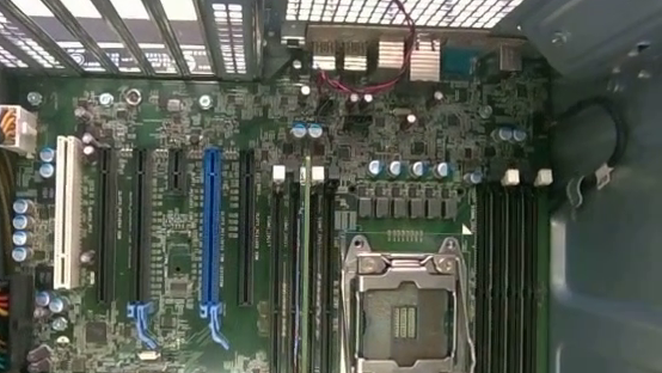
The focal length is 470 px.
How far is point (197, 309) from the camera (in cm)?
27.9
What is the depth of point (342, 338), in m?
0.281
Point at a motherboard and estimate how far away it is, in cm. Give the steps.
Position in the image: (231, 244)
Endpoints: (35, 278), (548, 272)
Size in pixels = √((548 - 35)² + (278 - 272)²) = 513 px
Physical size ≈ 30.7 cm
Depth = focal length × physical size / size in pixels = 470 × 30.7 / 513 = 28.1 cm
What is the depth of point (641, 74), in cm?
22.0
